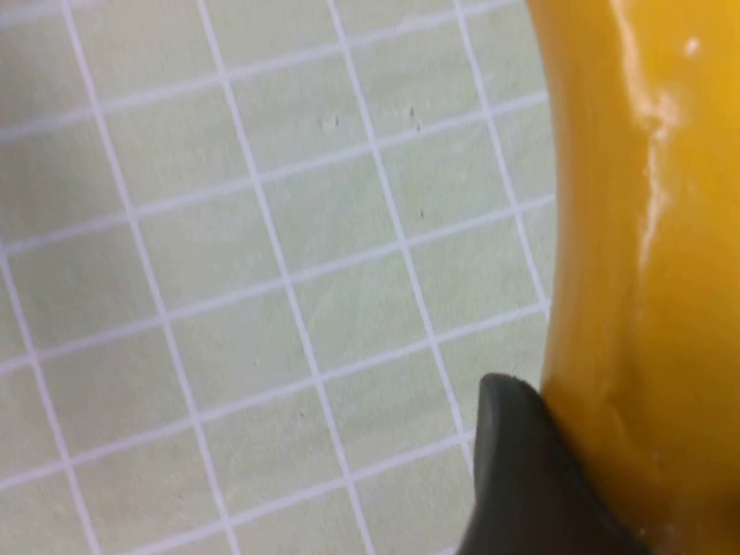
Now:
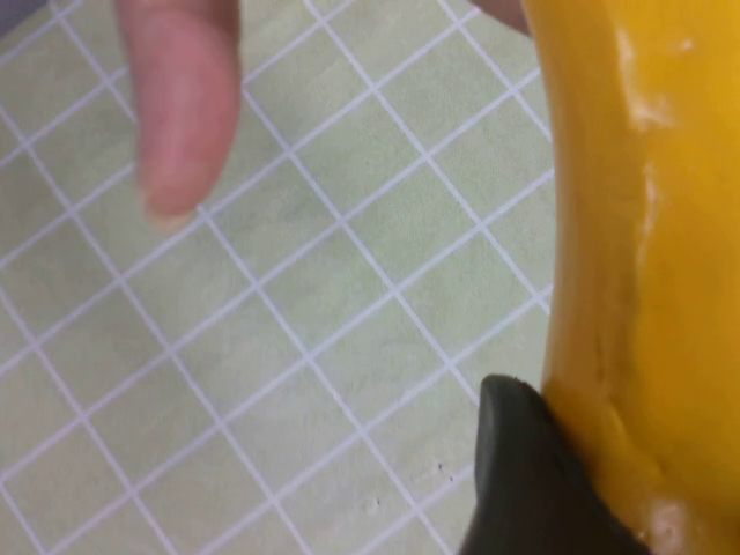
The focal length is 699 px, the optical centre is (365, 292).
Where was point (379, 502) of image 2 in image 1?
[337, 127]
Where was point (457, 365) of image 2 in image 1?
[465, 23]
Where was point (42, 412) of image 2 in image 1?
out of view
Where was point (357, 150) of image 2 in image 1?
out of view
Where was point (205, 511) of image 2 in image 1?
[143, 64]
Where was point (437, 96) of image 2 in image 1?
out of view
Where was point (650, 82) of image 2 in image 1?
moved
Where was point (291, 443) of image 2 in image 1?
[265, 32]
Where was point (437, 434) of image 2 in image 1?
[421, 82]
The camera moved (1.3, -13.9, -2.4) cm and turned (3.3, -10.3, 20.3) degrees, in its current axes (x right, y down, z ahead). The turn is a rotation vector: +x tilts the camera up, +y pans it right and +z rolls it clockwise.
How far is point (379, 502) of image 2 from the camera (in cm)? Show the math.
Match in image 1: (337, 127)
Lens distortion: small
With the camera's turn undone = (337, 127) rotated by (-3.3, 10.3, -20.3) degrees = (412, 166)
Parallax in y = 166 − 502 = -336 px
Pixels from centre = 166 − 292 = -126 px
Depth = (focal length × move down − pixels from centre × move ahead) / parallax = (699 × (-13.9) − (-126) × (-2.4)) / (-336) = (-9716.1 − 302.4) / (-336) = -10018.5 / (-336) = 29.8 cm
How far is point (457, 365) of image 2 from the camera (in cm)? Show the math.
Match in image 1: (465, 23)
Lens distortion: small
With the camera's turn undone = (465, 23) rotated by (-3.3, 10.3, -20.3) degrees = (496, 20)
Parallax in y = 20 − 365 = -345 px
Pixels from centre = 20 − 292 = -272 px
Depth = (focal length × move down − pixels from centre × move ahead) / parallax = (699 × (-13.9) − (-272) × (-2.4)) / (-345) = (-9716.1 − 652.8) / (-345) = -10368.9 / (-345) = 30.1 cm
